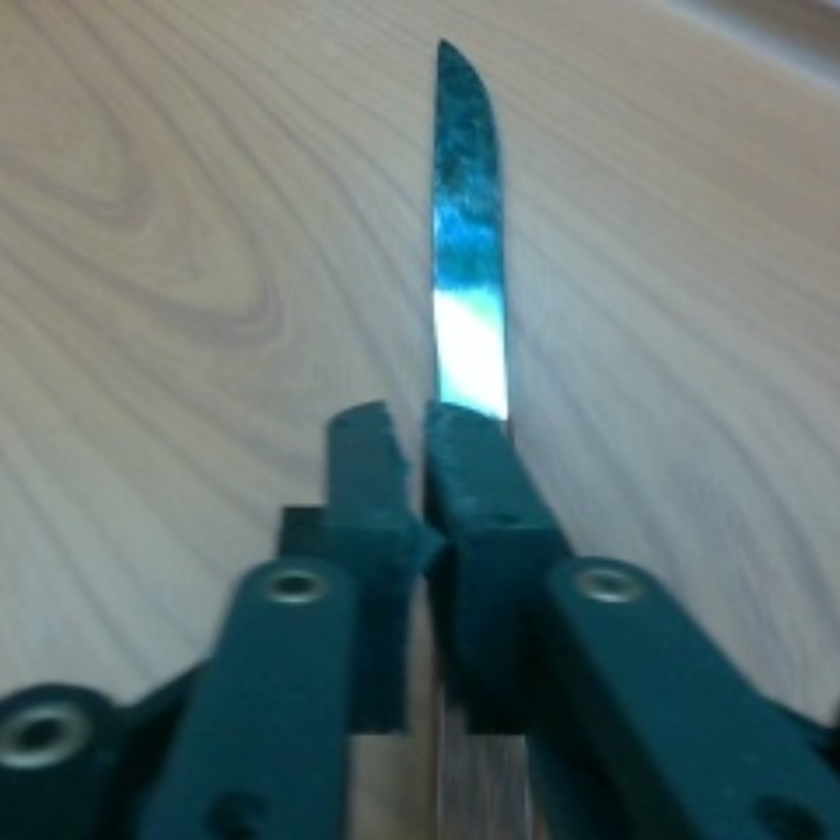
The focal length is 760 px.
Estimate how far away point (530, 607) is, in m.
0.074
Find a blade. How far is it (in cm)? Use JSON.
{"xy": [463, 176], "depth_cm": 16.7}
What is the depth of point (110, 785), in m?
0.052
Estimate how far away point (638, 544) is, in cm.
12.9
